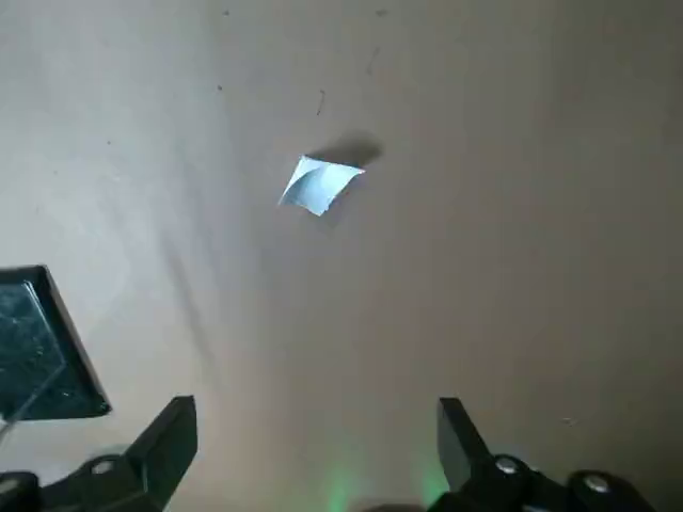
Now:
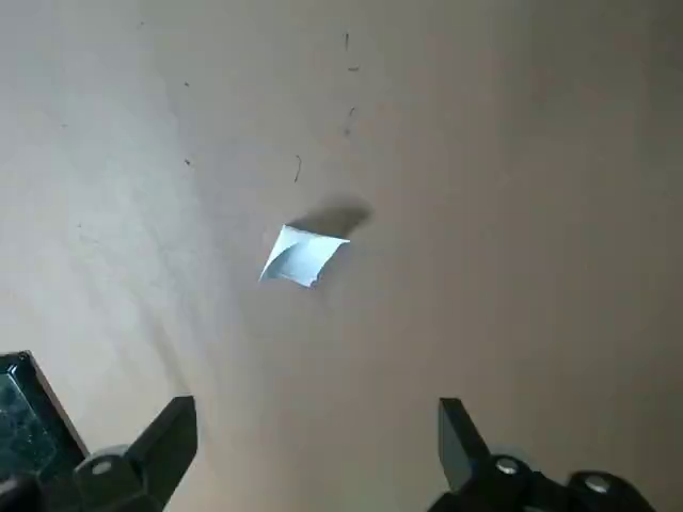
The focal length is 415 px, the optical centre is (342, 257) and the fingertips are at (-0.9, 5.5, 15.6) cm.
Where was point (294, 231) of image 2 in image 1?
[312, 160]
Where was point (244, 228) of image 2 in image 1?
[266, 155]
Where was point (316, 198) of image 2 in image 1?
[334, 132]
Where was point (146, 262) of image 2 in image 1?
[169, 185]
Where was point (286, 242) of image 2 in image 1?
[306, 167]
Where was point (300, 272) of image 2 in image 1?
[314, 200]
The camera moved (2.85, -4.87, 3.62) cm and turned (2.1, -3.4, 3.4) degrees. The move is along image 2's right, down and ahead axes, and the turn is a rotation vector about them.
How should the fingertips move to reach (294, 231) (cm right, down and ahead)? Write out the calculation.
In image 1: (312, 160)
Lens distortion: small
Without the rotation = (312, 160) rotated by (-2.1, 3.4, -3.4) degrees = (332, 177)
Disparity in y = 177 - 231 = -54 px
Pixels from centre = 177 - 257 = -80 px
Depth = (focal length * move down - pixels from centre * move ahead) / disparity = (415 * (-4.87) - (-80) * 3.62) / (-54) = (-2021.05 - (-289.6)) / (-54) = -1731.45 / (-54) = 32.1 cm
Right of the camera = (x - centre x) * depth / focal length = (294 - 342) * 32.1 / 415 = -3.7 cm
Down from the camera = (y - centre y) * depth / focal length = (231 - 257) * 32.1 / 415 = -2.0 cm
From the fingertips = (right, down, depth) - fingertips = (-3.7, -2.0, 32.1) - (-0.9, 5.5, 15.6) = (-2.8, -7.5, 16.5) cm
Would closing now pinch that exact spot? no
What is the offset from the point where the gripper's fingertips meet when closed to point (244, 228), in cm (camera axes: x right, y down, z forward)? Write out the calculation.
In image 1: (266, 155)
Lens distortion: small
Without the rotation = (266, 155) rotated by (-2.1, 3.4, -3.4) degrees = (286, 176)
Disparity in y = 176 - 228 = -52 px
Pixels from centre = 176 - 257 = -81 px
Depth = (focal length * move down - pixels from centre * move ahead) / disparity = (415 * (-4.87) - (-81) * 3.62) / (-52) = (-2021.05 - (-293.22)) / (-52) = -1727.83 / (-52) = 33.2 cm
Right of the camera = (x - centre x) * depth / focal length = (244 - 342) * 33.2 / 415 = -7.8 cm
Down from the camera = (y - centre y) * depth / focal length = (228 - 257) * 33.2 / 415 = -2.3 cm
From the fingertips = (right, down, depth) - fingertips = (-7.8, -2.3, 33.2) - (-0.9, 5.5, 15.6) = (-6.9, -7.8, 17.6) cm
Would closing now pinch that exact spot? no
